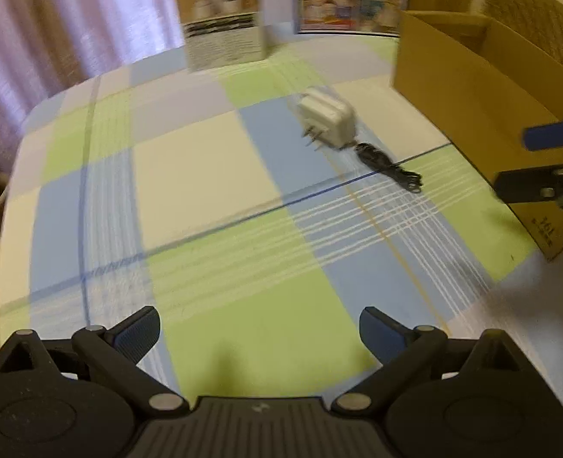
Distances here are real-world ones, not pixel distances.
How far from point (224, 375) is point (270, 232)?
0.449ft

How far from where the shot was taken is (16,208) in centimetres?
32.9

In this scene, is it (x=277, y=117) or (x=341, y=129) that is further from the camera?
(x=277, y=117)

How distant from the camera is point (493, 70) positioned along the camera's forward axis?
25.3 cm

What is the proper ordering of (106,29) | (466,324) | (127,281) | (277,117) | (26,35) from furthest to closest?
(106,29) → (26,35) → (277,117) → (127,281) → (466,324)

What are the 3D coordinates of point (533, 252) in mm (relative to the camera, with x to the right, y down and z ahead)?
(284, 25, 278)

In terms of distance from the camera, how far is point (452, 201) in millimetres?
321

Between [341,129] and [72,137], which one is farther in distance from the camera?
[72,137]

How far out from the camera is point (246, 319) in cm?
25.7

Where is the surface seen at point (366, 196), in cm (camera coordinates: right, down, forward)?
(8.9, -3.4, 32.7)

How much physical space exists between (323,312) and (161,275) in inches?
5.86

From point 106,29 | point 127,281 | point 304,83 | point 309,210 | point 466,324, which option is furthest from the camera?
point 106,29

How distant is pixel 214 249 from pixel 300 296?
9.1cm

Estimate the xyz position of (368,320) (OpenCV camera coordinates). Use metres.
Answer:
(0.037, 0.038, 0.129)

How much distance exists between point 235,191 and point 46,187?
268 millimetres

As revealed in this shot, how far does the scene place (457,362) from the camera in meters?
0.08

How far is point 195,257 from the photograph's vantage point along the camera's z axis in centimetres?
29.0

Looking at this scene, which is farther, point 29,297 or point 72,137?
point 72,137

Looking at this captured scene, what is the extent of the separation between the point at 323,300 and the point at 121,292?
184mm

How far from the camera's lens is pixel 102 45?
1.06m

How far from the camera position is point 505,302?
0.25 meters

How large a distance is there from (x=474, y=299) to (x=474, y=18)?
439mm

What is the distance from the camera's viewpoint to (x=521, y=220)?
0.30 metres
